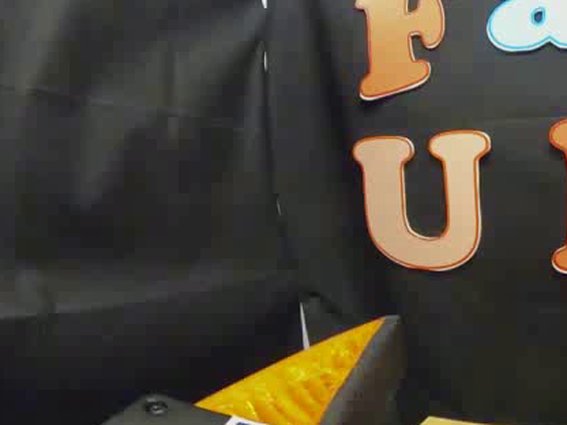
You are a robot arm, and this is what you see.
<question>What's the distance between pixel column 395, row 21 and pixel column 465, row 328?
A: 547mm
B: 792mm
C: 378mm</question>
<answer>B</answer>
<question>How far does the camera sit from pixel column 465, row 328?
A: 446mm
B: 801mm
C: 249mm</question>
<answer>B</answer>
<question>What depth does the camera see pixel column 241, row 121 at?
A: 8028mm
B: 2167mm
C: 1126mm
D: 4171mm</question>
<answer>C</answer>
